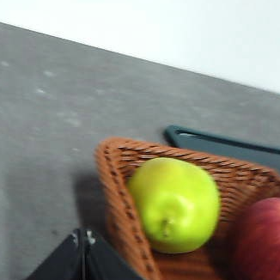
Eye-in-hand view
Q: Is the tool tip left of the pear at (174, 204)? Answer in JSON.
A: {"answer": true}
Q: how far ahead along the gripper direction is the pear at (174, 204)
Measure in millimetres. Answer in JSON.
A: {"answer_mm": 117}
